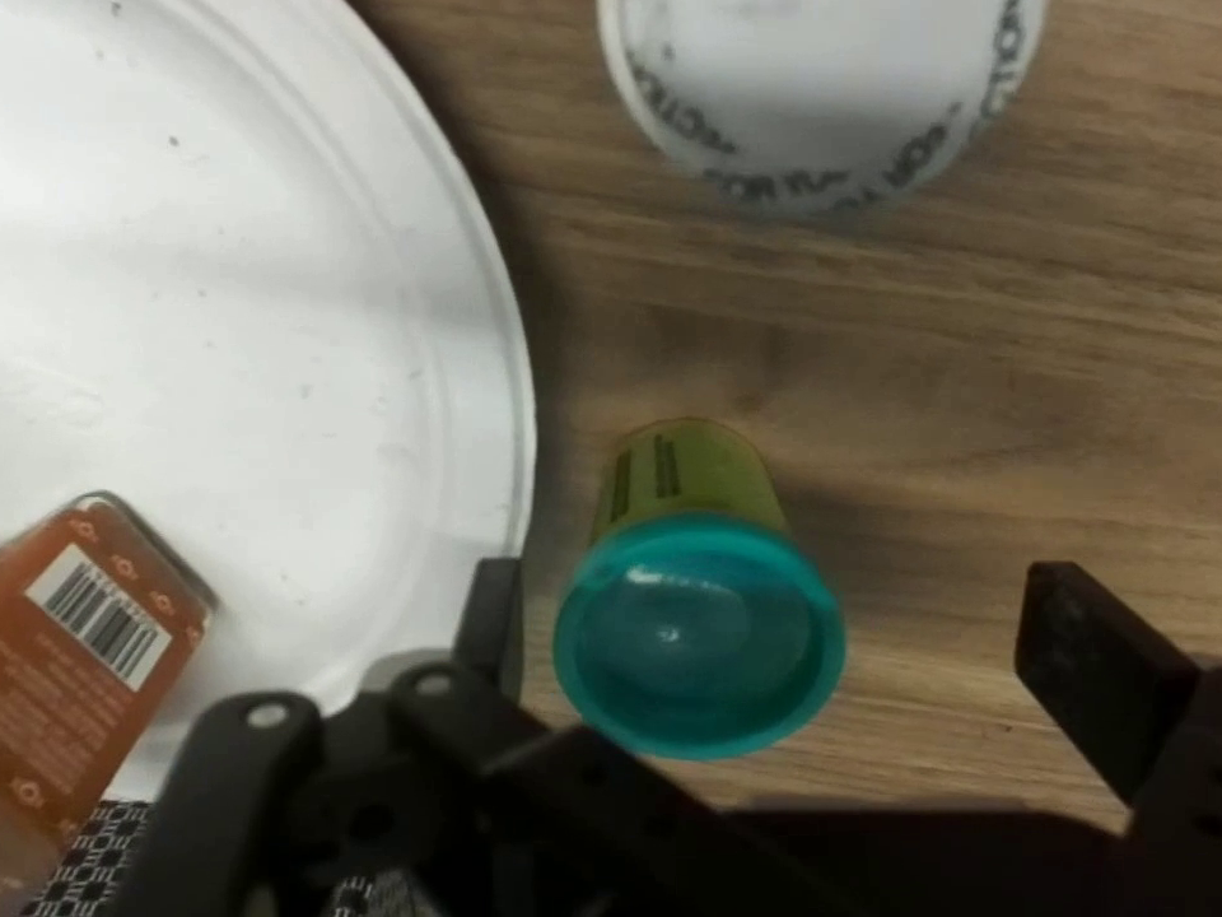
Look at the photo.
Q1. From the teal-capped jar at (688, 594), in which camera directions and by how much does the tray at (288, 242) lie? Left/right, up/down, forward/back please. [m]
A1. left by 0.077 m, up by 0.066 m, forward by 0.023 m

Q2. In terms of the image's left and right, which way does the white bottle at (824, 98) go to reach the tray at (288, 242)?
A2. left

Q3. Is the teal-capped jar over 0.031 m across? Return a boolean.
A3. true

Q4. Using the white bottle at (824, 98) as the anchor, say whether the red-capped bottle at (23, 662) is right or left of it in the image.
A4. left

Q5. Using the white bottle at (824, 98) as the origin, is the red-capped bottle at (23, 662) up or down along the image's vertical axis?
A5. down

